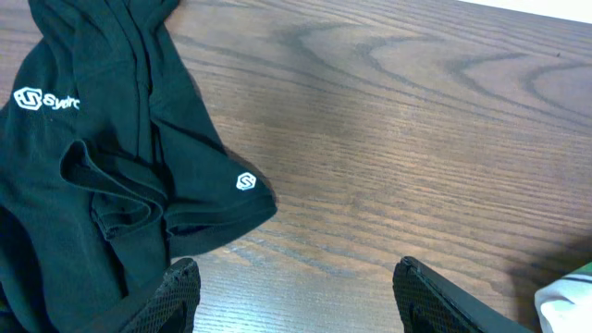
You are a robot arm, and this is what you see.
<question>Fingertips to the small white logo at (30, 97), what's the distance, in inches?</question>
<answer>Roughly 13.3 inches.</answer>
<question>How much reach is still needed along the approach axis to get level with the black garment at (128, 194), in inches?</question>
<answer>Roughly 5.7 inches.</answer>
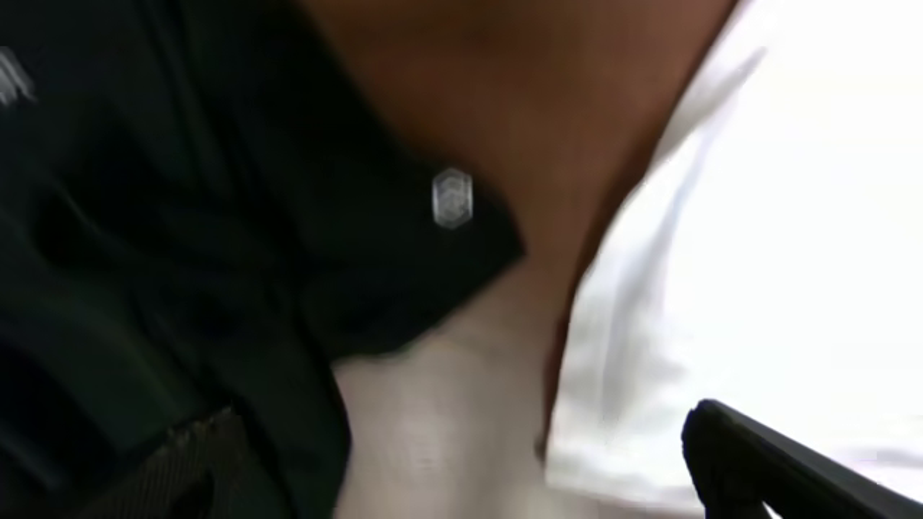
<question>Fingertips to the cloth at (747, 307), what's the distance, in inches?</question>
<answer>Roughly 7.5 inches.</answer>
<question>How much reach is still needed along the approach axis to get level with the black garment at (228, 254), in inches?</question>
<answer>Roughly 3.6 inches.</answer>
